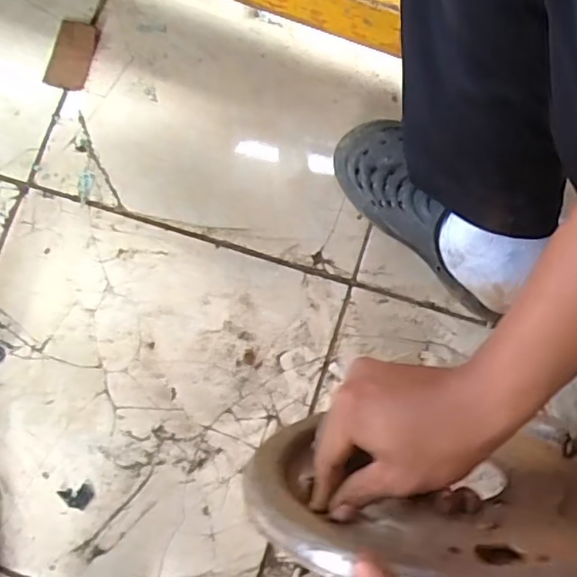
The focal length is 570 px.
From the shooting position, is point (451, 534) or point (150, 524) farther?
point (150, 524)

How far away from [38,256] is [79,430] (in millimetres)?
198

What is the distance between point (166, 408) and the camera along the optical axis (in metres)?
0.608

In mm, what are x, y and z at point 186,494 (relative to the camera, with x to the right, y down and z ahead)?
(-107, 214, 592)

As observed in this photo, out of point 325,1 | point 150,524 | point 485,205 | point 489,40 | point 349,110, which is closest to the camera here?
point 489,40

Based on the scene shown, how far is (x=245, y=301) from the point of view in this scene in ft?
2.042

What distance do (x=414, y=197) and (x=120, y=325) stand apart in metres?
0.339

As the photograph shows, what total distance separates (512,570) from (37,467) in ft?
1.572

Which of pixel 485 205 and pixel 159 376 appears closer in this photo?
pixel 485 205

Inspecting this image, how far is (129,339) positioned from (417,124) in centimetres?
37.0

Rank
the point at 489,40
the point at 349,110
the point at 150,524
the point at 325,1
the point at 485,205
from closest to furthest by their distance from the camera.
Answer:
the point at 489,40 < the point at 485,205 < the point at 325,1 < the point at 150,524 < the point at 349,110

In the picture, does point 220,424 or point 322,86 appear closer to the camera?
point 220,424

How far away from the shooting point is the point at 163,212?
642 millimetres

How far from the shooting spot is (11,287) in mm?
628

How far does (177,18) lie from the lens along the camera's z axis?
2.214 feet

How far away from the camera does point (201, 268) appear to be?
0.632m

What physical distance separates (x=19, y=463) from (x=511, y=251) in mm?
532

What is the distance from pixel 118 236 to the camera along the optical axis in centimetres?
63.7

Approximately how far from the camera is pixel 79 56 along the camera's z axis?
0.658 m

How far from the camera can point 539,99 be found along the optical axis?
0.379m

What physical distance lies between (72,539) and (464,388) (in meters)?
0.464

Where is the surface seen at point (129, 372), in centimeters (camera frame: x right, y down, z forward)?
(-17.1, 9.1, 61.3)

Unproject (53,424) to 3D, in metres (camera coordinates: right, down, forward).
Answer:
(-0.250, 0.145, 0.604)
